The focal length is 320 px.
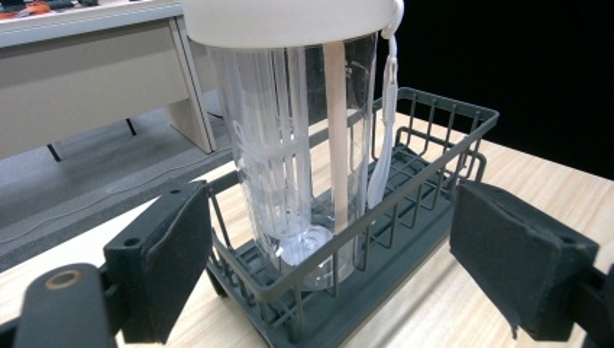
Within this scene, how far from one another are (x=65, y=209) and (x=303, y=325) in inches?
63.44

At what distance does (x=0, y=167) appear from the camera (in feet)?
5.66

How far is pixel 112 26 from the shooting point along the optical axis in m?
1.15

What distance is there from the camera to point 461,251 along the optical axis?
9.5 cm

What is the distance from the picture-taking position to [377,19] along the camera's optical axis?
0.12 m

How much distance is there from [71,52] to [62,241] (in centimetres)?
72.7

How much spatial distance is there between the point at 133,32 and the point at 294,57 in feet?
4.62

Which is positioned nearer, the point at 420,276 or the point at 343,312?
the point at 343,312

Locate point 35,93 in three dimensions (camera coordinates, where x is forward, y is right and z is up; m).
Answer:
(1.119, -0.976, 0.290)

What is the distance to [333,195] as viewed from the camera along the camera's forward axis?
0.15 metres

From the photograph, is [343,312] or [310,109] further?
[343,312]

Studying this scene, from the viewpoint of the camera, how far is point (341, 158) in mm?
144

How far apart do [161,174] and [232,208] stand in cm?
140.5

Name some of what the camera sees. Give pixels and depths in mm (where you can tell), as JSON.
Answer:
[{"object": "tumbler", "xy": [304, 145], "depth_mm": 137}, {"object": "basket", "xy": [404, 180]}]

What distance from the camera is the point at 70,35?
1.08 meters

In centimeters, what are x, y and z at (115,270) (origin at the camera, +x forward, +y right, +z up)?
(6.4, -4.0, -2.0)

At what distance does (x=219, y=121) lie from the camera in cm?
194.3

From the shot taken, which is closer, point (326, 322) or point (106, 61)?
point (326, 322)
